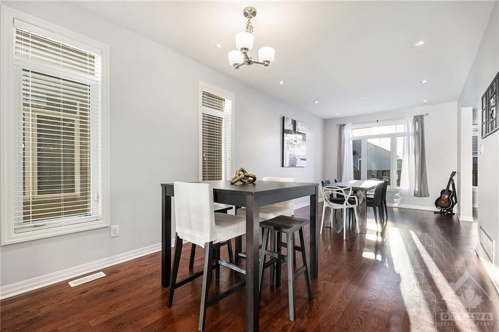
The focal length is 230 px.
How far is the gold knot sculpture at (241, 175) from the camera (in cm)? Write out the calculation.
Edge pixels: (229, 180), (256, 179)
True span ≈ 24.1 cm
Span in pixels = √((256 - 229)² + (180 - 179)²) = 27 px
Distance = focal length · true span / span in pixels = 230 · 24.1 / 27 = 205.3 cm
